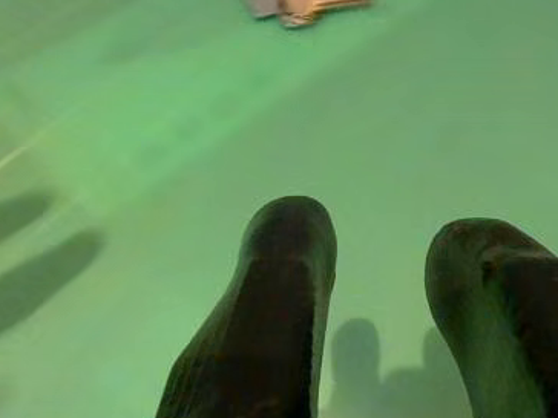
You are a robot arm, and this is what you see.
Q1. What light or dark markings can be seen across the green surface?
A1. The surface shows a brighter diagonal patch of light and several soft, dark shadows.

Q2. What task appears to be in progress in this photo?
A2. The gripper appears to be held open above a surface, possibly to approach an item at the top edge, but the exact task is unclear.

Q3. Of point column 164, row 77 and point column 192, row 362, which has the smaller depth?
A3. From the camera's viewpoint, the closer of point column 164, row 77 and point column 192, row 362 is point column 192, row 362.

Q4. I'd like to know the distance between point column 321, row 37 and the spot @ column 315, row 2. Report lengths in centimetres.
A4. The distance separating point column 321, row 37 and the spot @ column 315, row 2 is roughly 2.6 cm.

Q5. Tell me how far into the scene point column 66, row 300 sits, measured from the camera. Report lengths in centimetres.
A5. The camera's distance to point column 66, row 300 comes out to 23.9 cm.

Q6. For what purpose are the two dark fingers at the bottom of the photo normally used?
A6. Gripping and holding objects

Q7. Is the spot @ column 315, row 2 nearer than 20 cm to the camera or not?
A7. no

